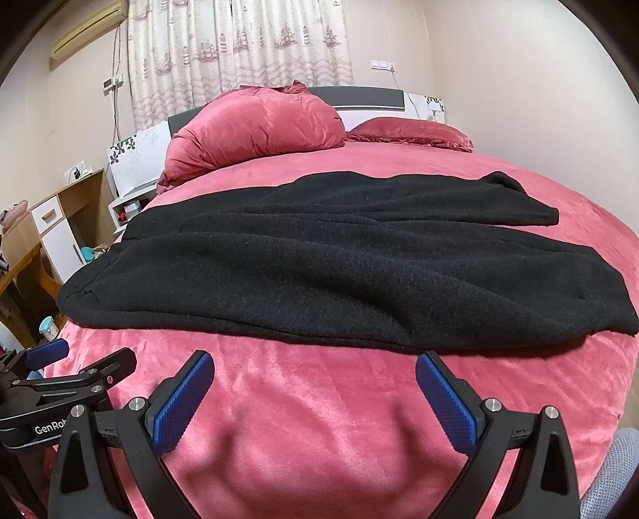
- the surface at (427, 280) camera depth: 15.9 centimeters
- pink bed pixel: (320, 399)
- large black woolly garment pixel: (320, 264)
